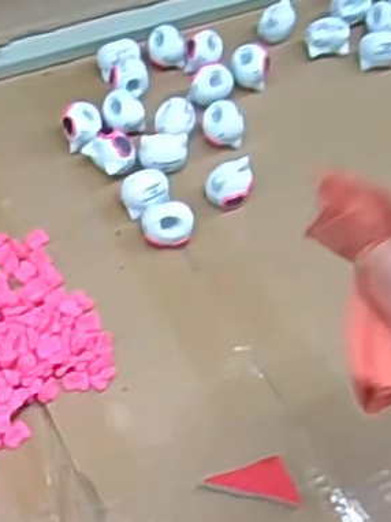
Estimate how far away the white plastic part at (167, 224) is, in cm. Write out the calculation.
Endpoints: (140, 222), (195, 222)
True size ≈ 2.8 cm
Size in the image = 195 - 140 = 55 px
Focal length ≈ 780 px
Depth = focal length · true size / size in the image = 780 · 2.8 / 55 = 39.7 cm
